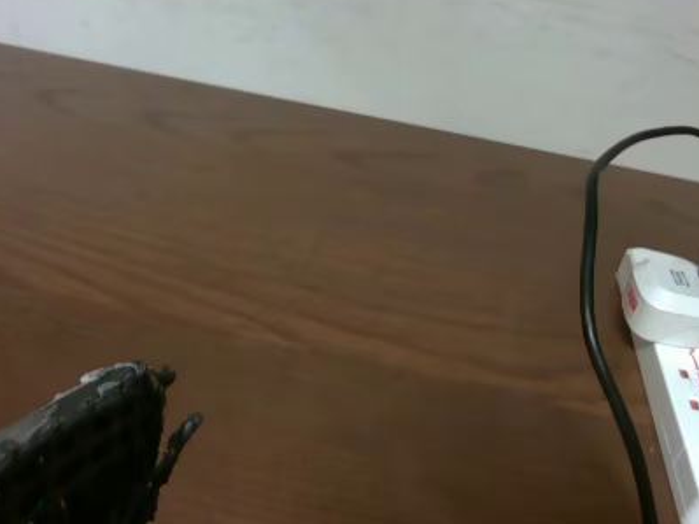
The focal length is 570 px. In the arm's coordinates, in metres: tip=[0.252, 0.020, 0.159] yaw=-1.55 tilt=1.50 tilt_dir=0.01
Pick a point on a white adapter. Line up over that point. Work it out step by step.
White adapter: at (687, 312)
Where the gripper would land: below the image
Offset right in the image ≈ 0.161 m
Offset up in the image ≈ 0.193 m
Image right, in the arm's axes = (cos(yaw), sin(yaw)) = (cos(-1.55), sin(-1.55)) = (0.021, -1.000)
Image up, in the arm's axes = (-sin(yaw), cos(yaw)) = (1.000, 0.021)
Move = offset right × image right + offset up × image up = 0.161 × (0.021, -1.000) + 0.193 × (1.000, 0.021) = (0.196, -0.157) m
New position = tip + move = (0.252, 0.020) + (0.196, -0.157) = (0.448, -0.137) m
Distance to move = √(0.196² + (-0.157)²) = 0.251 m
Lined up before moving (within 0.02 m)? 0.251 ≥ 0.02, so no
